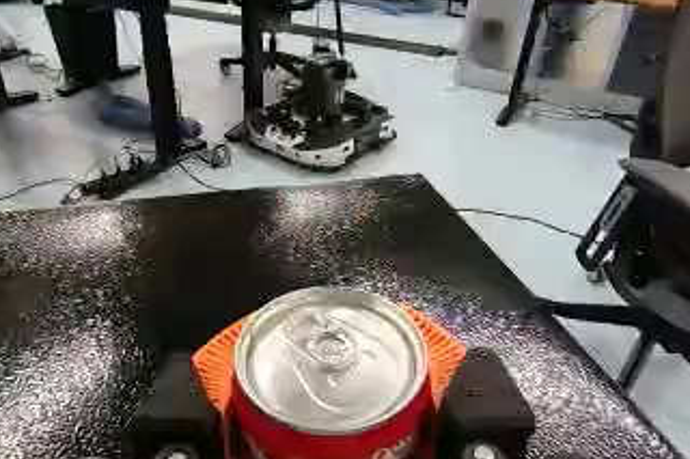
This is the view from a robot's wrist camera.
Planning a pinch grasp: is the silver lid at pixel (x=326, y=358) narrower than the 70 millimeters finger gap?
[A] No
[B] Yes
B
